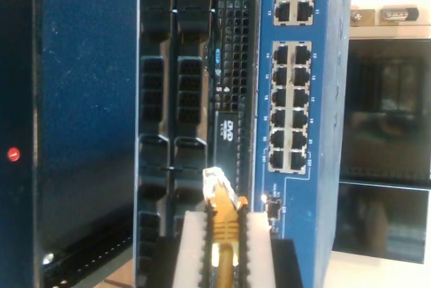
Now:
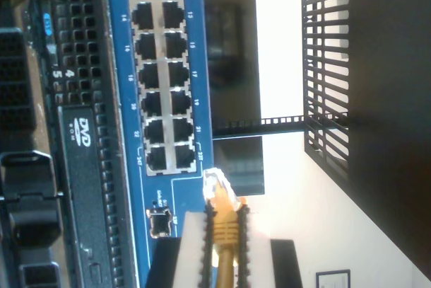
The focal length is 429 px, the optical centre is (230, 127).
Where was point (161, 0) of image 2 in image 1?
[295, 44]
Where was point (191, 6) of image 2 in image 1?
[317, 49]
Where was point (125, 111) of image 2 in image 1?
[259, 120]
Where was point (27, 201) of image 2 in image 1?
[187, 172]
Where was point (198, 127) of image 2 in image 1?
[310, 140]
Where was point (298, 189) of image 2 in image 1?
out of view
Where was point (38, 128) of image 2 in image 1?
[201, 123]
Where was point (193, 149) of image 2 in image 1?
[304, 156]
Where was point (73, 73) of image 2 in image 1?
[228, 90]
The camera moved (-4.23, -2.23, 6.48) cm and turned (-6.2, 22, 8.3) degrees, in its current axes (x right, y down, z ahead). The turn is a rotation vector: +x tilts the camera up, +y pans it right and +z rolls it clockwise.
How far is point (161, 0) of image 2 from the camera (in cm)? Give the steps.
Same point in image 1: (295, 44)
Lens distortion: small
Corrected for the turn = (295, 44) rotated by (6.2, -22, -8.3) degrees = (111, -5)
Shift in x = 111 − 161 = -50 px
Pixels from centre = 111 − 230 = -119 px
Depth = (focal length × move right − pixels from centre × move ahead) / shift = (429 × (-4.23) − (-119) × 6.48) / (-50) = (-1814.67 − (-771.12)) / (-50) = -1043.55 / (-50) = 20.9 cm
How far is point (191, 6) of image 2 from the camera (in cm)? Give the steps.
Same point in image 1: (317, 49)
Lens distortion: small
Corrected for the turn = (317, 49) rotated by (6.2, -22, -8.3) degrees = (135, -1)
Shift in x = 135 − 191 = -56 px
Pixels from centre = 135 − 230 = -95 px
Depth = (focal length × move right − pixels from centre × move ahead) / shift = (429 × (-4.23) − (-95) × 6.48) / (-56) = (-1814.67 − (-615.6)) / (-56) = -1199.07 / (-56) = 21.4 cm
